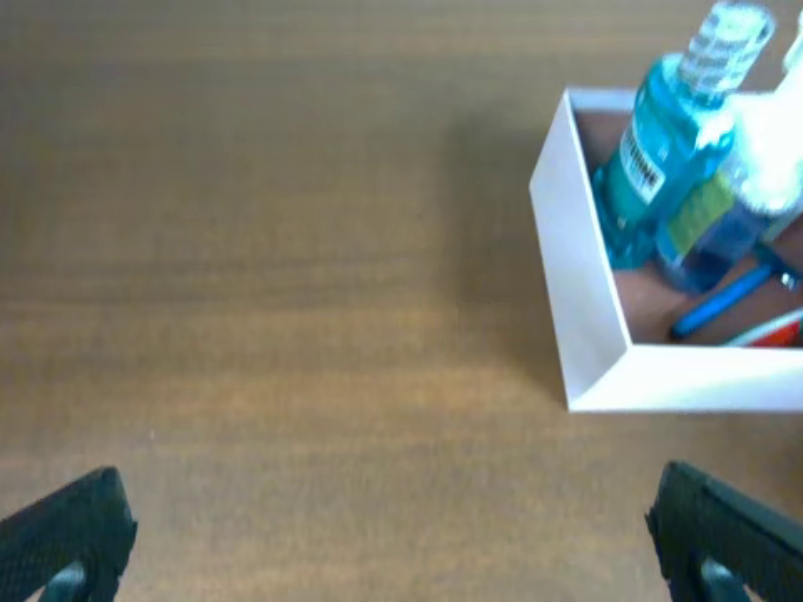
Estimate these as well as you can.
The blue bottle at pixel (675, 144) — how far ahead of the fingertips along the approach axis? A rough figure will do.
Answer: 24 cm.
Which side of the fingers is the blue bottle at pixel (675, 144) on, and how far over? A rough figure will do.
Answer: 15 cm to the right.
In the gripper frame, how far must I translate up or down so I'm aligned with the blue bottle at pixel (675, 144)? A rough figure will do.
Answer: 2 cm up.
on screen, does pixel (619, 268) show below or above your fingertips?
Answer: Above.
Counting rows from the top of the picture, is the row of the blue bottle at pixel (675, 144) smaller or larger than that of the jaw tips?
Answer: Smaller.
